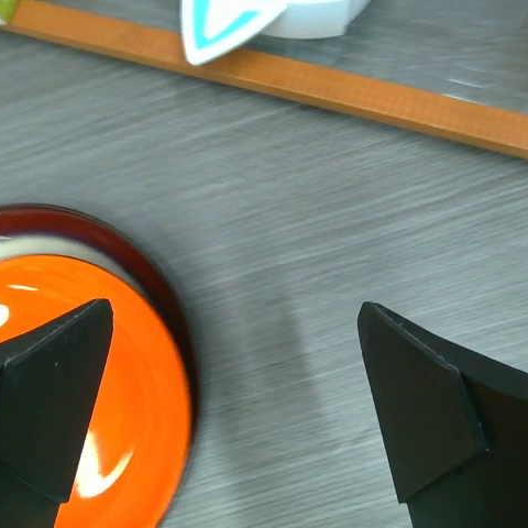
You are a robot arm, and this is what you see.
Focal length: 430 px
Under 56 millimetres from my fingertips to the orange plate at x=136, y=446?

no

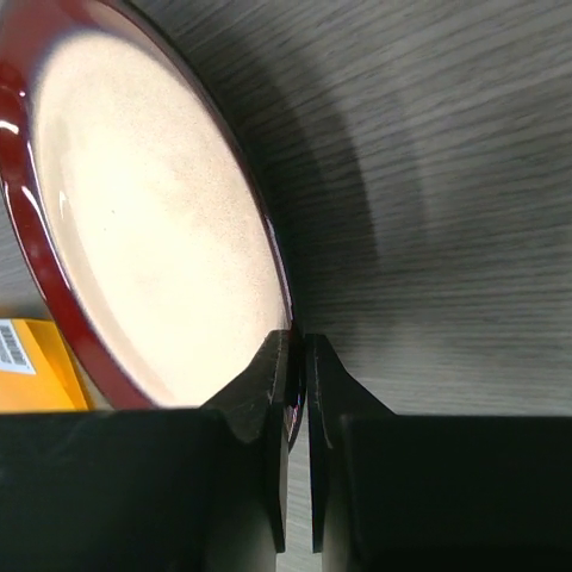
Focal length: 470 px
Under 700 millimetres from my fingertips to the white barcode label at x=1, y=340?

yes

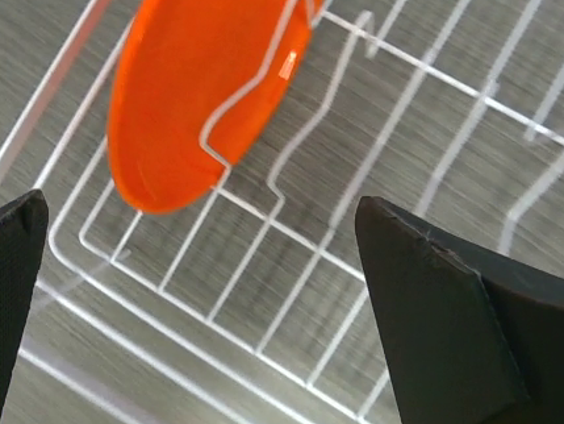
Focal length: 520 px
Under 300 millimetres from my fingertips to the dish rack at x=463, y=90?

yes

